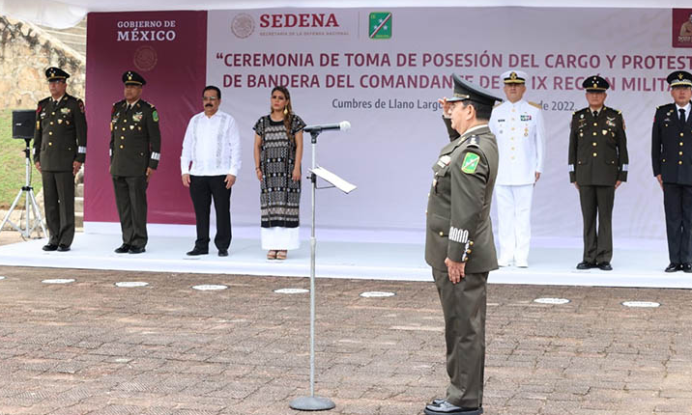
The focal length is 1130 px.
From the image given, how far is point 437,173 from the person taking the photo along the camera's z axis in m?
4.83

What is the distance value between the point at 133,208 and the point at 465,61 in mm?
3706

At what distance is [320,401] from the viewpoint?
494 cm

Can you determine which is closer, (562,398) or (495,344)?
(562,398)

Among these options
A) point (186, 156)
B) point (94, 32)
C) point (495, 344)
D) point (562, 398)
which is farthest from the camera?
point (94, 32)

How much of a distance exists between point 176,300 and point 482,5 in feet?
16.2

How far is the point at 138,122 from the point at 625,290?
468 centimetres

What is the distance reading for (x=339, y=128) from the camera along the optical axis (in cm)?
473

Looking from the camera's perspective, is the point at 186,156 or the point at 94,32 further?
the point at 94,32

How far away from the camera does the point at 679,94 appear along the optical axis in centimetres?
942

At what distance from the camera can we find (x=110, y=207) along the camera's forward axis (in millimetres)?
12546

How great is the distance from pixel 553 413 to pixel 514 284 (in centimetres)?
453

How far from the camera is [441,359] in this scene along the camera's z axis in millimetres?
6054

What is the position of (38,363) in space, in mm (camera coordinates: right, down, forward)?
(-1588, 805, 5801)

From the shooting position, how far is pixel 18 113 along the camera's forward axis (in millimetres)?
12572

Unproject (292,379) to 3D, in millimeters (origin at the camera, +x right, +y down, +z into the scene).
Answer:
(-262, 842, 5497)

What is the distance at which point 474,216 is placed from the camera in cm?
465

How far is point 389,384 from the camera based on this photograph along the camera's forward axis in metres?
5.42

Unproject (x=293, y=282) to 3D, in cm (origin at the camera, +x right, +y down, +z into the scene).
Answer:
(-44, 62, 930)

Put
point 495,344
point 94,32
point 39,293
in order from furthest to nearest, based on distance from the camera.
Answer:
point 94,32 > point 39,293 > point 495,344

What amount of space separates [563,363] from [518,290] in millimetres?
3013

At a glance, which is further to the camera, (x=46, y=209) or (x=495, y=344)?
(x=46, y=209)

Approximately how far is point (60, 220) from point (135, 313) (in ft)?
11.7
